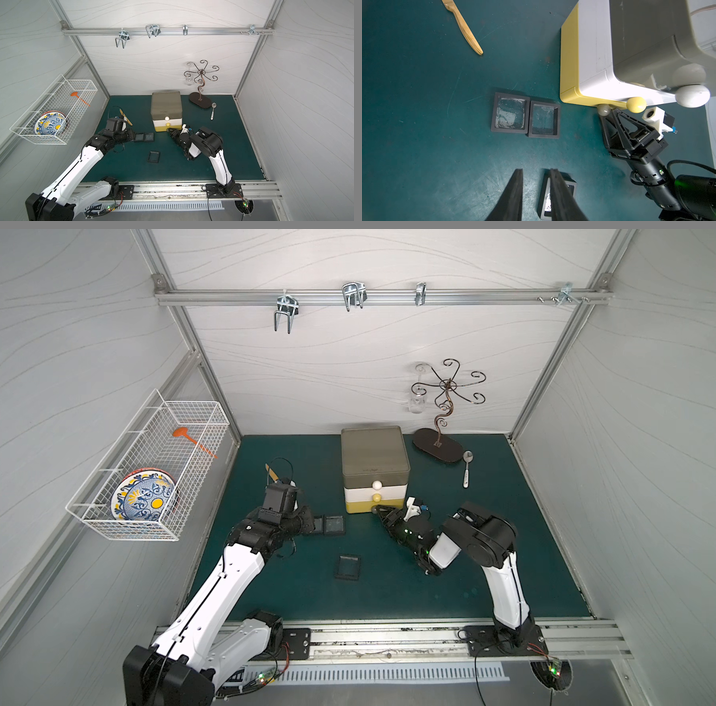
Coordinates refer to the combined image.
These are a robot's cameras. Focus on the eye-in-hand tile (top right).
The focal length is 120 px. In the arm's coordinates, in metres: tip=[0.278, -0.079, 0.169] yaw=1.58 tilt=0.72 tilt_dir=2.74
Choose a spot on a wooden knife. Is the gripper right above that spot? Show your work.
Wooden knife: pixel (465, 29)
Spot straight below the gripper: (511, 150)
Error right in the picture ≈ -0.096 m
Error up in the picture ≈ 0.221 m
Picture right, in the arm's axes = (cos(yaw), sin(yaw)) = (cos(1.58), sin(1.58)) = (-0.009, 1.000)
Picture up, in the arm's axes = (-sin(yaw), cos(yaw)) = (-1.000, -0.009)
Move = error right × picture right + error up × picture up = -0.096 × (-0.009, 1.000) + 0.221 × (-1.000, -0.009) = (-0.220, -0.098) m
Target = tip + move = (0.278, -0.079) + (-0.220, -0.098) = (0.058, -0.177) m
Distance to move = √((-0.220)² + (-0.098)²) = 0.241 m
Lined up (within 0.02 m)? 0.241 ≥ 0.02, so no
